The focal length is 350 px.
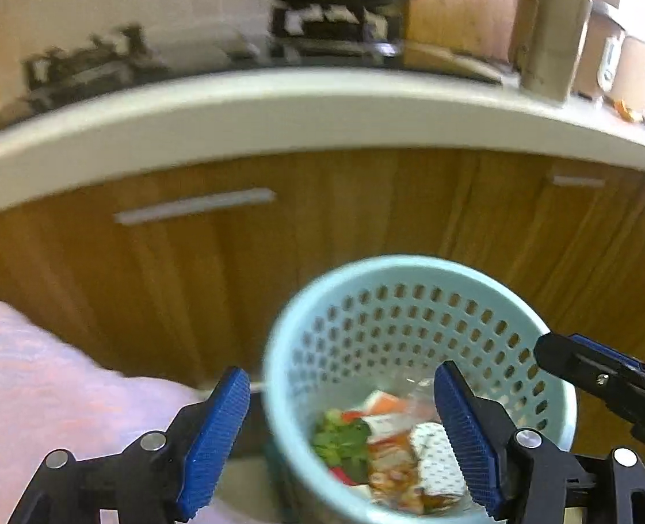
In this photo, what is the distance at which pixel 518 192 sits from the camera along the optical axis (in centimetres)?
40.0

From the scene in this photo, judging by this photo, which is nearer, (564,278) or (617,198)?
(617,198)

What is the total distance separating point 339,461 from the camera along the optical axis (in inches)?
13.55

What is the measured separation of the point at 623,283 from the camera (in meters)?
0.559

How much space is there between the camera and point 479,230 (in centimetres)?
43.0

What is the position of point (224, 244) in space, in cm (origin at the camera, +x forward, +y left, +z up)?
(34.2, 9.7, 1.8)

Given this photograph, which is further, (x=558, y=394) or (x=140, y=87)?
(x=140, y=87)

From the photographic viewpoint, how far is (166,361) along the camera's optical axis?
434 millimetres

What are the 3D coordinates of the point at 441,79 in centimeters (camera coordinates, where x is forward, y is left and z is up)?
(33.4, -12.6, 20.1)

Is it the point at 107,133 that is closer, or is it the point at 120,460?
the point at 120,460

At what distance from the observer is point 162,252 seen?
12.81 inches

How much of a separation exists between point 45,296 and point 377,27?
621mm

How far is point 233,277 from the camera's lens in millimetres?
374

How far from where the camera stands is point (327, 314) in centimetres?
33.9

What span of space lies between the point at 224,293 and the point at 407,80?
29.6 centimetres

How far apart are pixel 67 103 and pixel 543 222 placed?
24.77 inches

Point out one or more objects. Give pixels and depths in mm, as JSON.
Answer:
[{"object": "light blue perforated trash basket", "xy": [496, 347], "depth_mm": 346}, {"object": "white counter", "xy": [284, 103], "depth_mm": 252}]

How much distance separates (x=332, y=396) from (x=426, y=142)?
0.319 m
